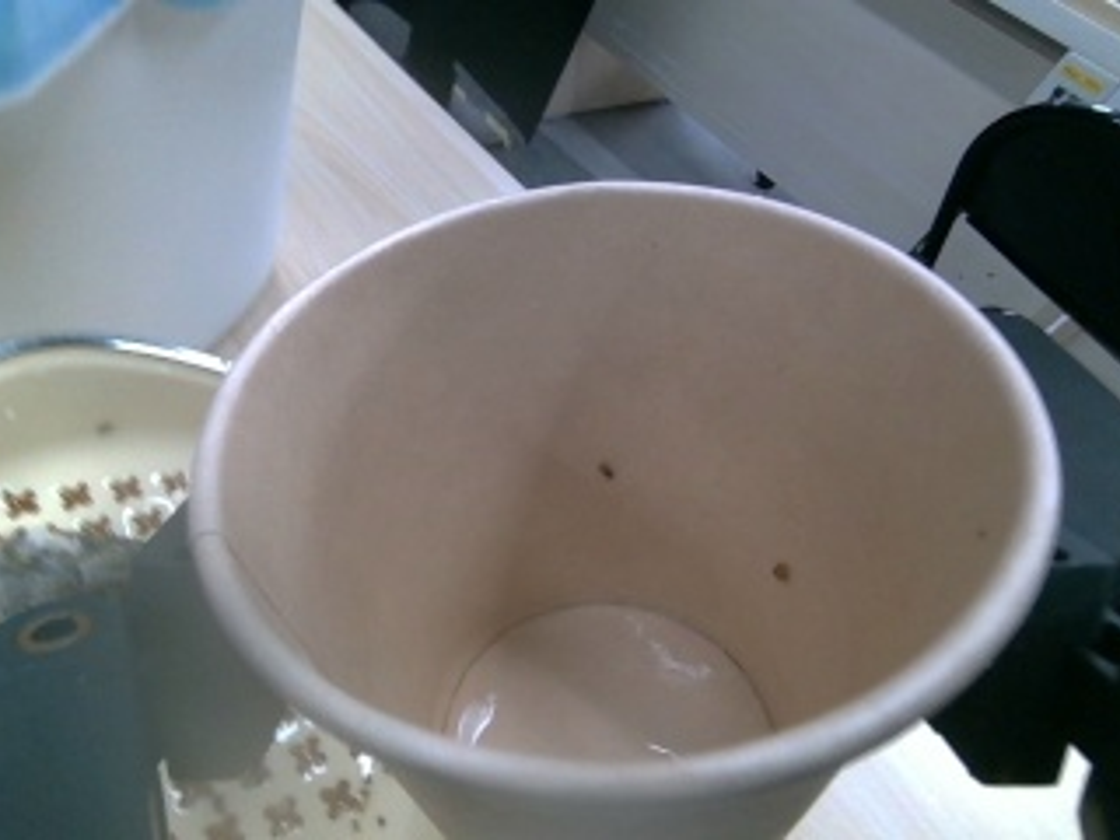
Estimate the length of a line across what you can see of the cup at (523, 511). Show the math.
Actual size ~ 7.0 cm
Edges: (194, 511), (1055, 511)
Apparent size = 1055 - 194 = 861 px
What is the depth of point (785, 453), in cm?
10.1
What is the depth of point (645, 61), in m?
1.622
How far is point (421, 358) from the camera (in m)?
0.099
